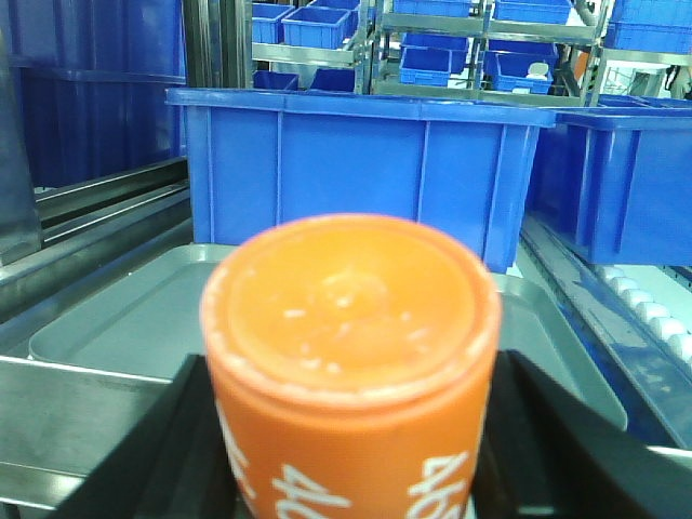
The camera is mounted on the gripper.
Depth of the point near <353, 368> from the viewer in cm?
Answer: 7.1 cm
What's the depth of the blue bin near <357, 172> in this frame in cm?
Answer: 51.4 cm
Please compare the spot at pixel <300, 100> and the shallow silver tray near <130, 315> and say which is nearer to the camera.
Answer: the shallow silver tray near <130, 315>
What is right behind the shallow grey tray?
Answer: A large blue bin stands right behind the tray.
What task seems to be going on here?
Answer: The gripper seems to be moving an orange item over a grey tray, perhaps to sort or pack it.
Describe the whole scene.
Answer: A round orange object with white markings is close to the camera, in front of a shallow grey tray on a metal surface. Large blue bins stand behind and beside the tray. Further back, metal shelves hold many smaller blue bins.
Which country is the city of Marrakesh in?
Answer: Morocco
